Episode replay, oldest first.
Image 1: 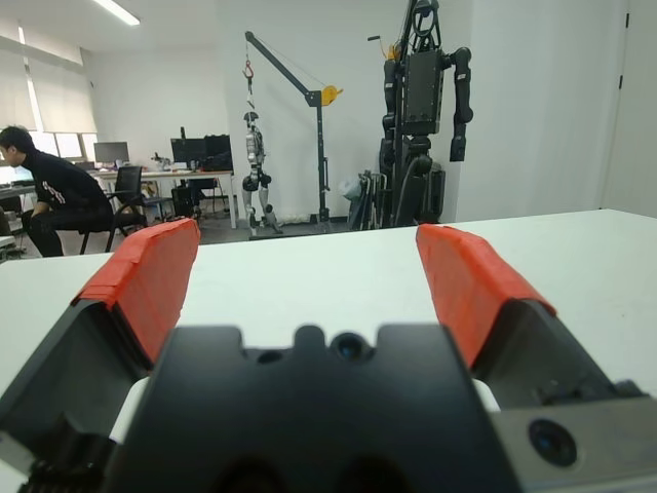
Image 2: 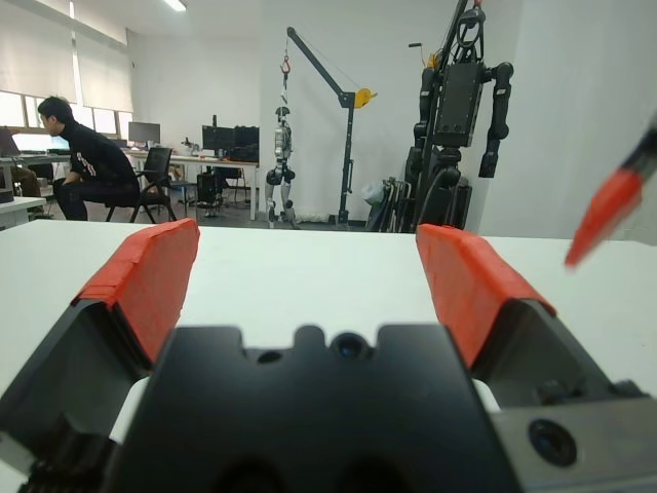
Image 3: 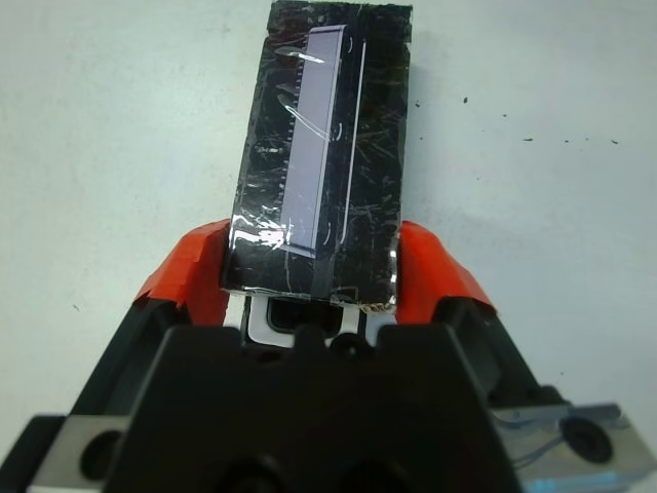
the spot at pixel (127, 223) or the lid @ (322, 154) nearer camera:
the lid @ (322, 154)
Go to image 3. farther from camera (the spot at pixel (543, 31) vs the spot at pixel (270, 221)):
the spot at pixel (543, 31)
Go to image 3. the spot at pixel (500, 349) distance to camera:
0.07 meters
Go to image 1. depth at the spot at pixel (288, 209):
3.69 meters
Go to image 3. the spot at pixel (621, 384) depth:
0.13 meters
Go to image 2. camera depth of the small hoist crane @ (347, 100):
3.04 meters
